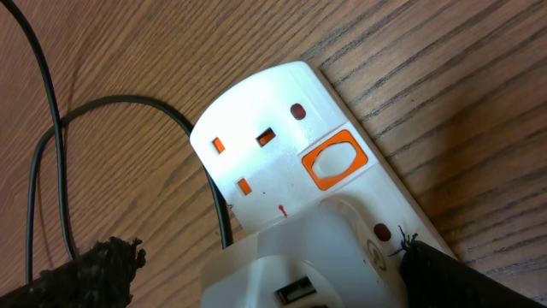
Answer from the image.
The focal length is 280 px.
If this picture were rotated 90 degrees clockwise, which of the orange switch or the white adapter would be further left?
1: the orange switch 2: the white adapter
2

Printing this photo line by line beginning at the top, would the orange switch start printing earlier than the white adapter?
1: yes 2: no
1

